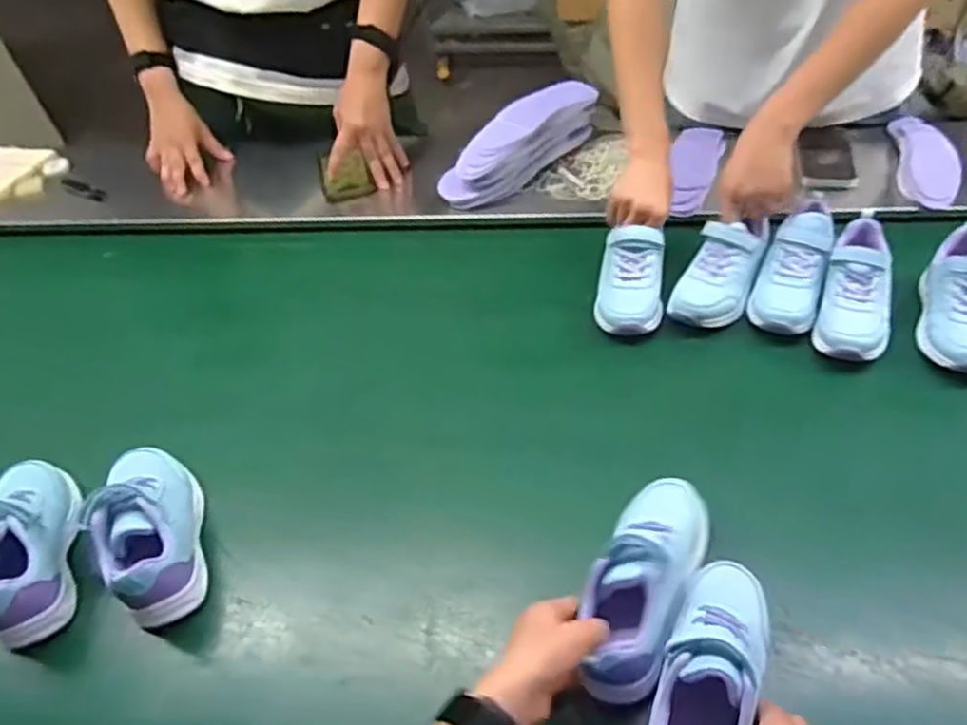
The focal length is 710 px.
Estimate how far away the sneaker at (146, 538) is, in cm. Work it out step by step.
Edges: (149, 447), (149, 630)
Actual span across the view: about 17.4 cm
Apparent span = 630 - 447 = 183 px
Distance = focal length * actual span / apparent span = 710 * 17.4 / 183 = 67.5 cm
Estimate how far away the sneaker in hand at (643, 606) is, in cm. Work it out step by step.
Edges: (680, 478), (594, 699)
Actual span across the view: about 19.8 cm
Apparent span = sqrt((680 - 594)^2 + (699 - 478)^2) = 237 px
Distance = focal length * actual span / apparent span = 710 * 19.8 / 237 = 59.3 cm
